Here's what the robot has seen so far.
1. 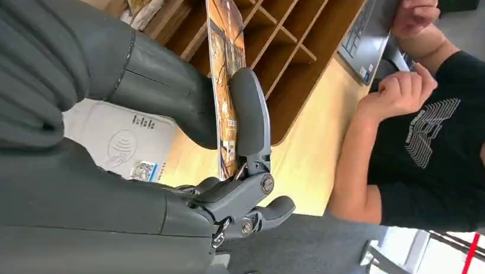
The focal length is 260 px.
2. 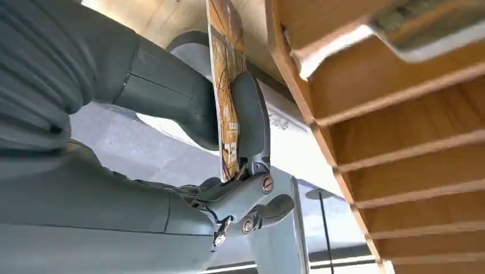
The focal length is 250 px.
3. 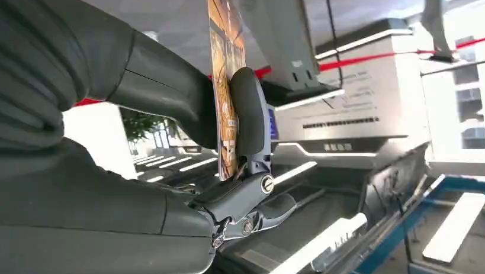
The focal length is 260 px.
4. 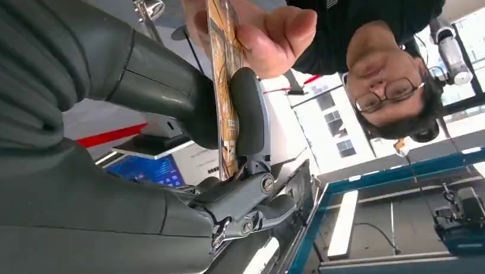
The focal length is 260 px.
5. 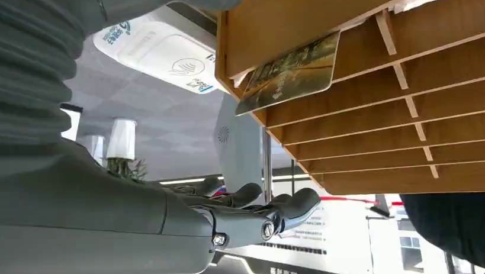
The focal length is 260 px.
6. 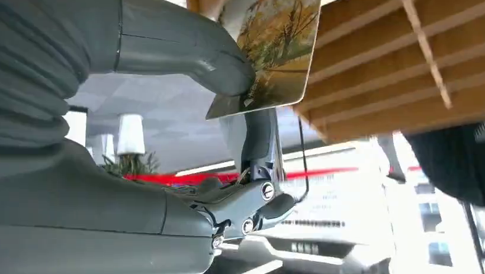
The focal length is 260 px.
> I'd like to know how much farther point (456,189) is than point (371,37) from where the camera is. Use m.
0.484 m.
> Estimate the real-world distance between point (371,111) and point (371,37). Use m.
0.083 m.
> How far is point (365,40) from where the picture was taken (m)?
0.159 m.
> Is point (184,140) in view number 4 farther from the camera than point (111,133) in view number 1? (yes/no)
Yes.
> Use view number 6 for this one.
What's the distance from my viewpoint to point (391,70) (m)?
0.171 m.
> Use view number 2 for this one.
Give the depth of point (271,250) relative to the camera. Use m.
1.168 m.
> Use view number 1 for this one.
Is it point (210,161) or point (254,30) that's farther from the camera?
Point (210,161).
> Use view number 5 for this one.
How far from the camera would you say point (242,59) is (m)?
0.171 m.
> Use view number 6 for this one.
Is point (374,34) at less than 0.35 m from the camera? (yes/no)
Yes.
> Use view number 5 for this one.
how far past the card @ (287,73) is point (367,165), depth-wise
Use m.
0.085 m.
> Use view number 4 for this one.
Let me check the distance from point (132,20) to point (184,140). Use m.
0.724 m.
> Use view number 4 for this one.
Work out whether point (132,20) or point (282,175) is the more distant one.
Point (282,175).
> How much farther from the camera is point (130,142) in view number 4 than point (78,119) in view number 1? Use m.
1.096 m.
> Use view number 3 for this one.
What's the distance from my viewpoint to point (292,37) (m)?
1.225 m.
